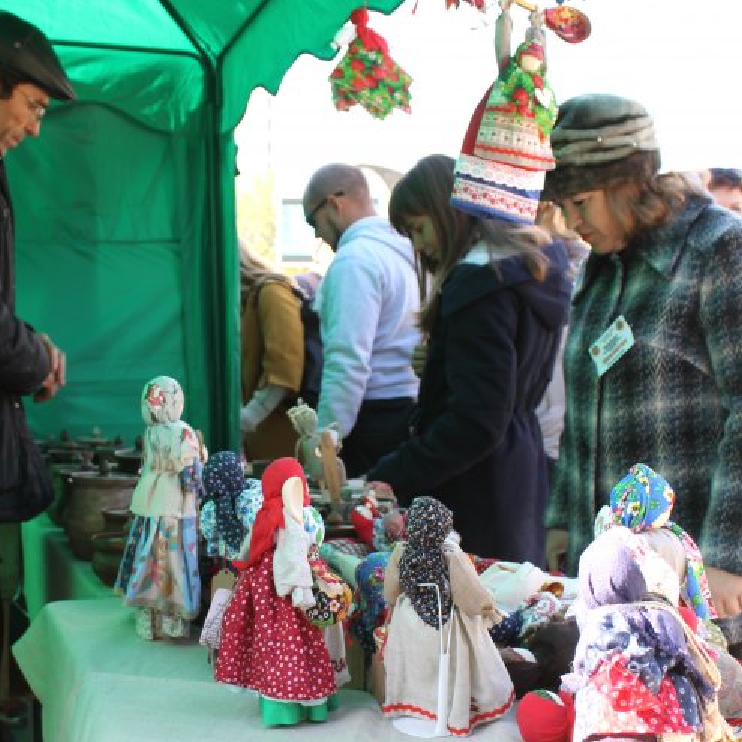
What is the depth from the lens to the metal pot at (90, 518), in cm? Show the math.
Opposite edges: (90, 471), (90, 560)
Physical size parallel to the image plane ~ 21.1 cm
Size in pixels = 560 - 471 = 89 px
Focal length ~ 1200 px
Depth = focal length * physical size / size in pixels = 1200 * 21.1 / 89 = 284.5 cm
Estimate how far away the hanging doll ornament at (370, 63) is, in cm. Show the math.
Opposite edges: (367, 10), (367, 113)
Physical size parallel to the image plane ~ 27.8 cm
Size in pixels = 113 - 10 = 103 px
Depth = focal length * physical size / size in pixels = 1200 * 27.8 / 103 = 323.9 cm
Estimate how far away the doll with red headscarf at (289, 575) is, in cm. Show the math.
Opposite edges: (304, 479), (264, 725)
Physical size parallel to the image plane ~ 35.6 cm
Size in pixels = sqrt((304 - 264)**2 + (725 - 479)**2) = 249 px
Depth = focal length * physical size / size in pixels = 1200 * 35.6 / 249 = 171.6 cm
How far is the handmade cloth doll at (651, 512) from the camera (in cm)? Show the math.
Opposite edges: (597, 514), (716, 613)
Physical size parallel to the image plane ~ 18.1 cm
Size in pixels = sqrt((716 - 597)**2 + (613 - 514)**2) = 155 px
Depth = focal length * physical size / size in pixels = 1200 * 18.1 / 155 = 140.1 cm
